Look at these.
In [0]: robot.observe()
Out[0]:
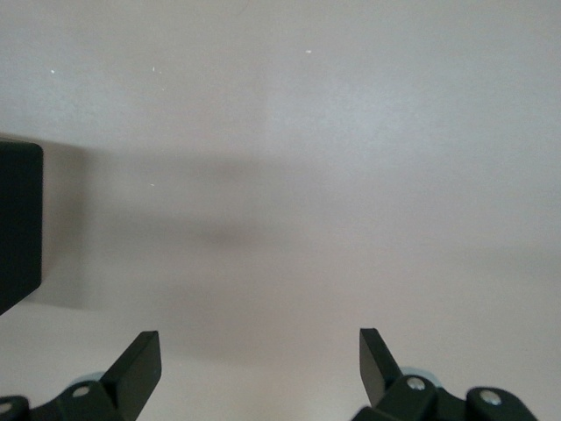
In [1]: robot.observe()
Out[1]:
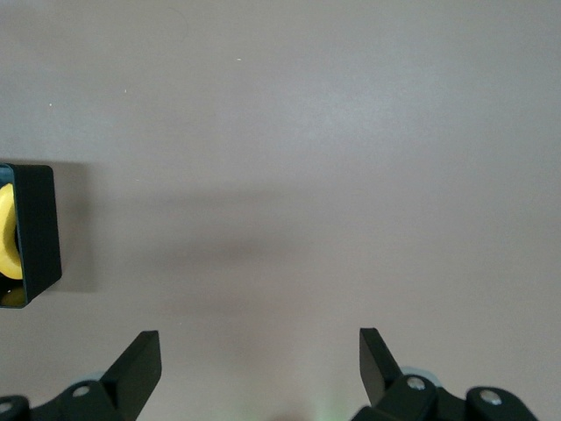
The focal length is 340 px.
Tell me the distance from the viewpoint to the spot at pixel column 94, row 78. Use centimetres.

about 59.0 cm

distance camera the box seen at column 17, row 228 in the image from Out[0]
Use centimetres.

about 44.7 cm

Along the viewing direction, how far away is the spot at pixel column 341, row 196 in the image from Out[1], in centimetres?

about 61.0 cm

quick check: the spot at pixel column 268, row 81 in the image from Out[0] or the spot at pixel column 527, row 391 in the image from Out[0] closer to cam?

the spot at pixel column 268, row 81 in the image from Out[0]

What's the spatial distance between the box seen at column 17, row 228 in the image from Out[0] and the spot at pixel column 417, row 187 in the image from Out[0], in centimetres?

about 54.2 cm

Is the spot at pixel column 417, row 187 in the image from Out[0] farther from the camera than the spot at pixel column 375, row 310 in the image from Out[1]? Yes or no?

no

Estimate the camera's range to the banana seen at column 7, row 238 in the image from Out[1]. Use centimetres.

about 57.1 cm

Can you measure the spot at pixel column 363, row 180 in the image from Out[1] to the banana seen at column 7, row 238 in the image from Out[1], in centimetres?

about 62.0 cm

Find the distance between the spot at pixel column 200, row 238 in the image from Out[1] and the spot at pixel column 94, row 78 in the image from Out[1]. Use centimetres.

about 33.7 cm

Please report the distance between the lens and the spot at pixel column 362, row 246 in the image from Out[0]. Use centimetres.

about 48.5 cm

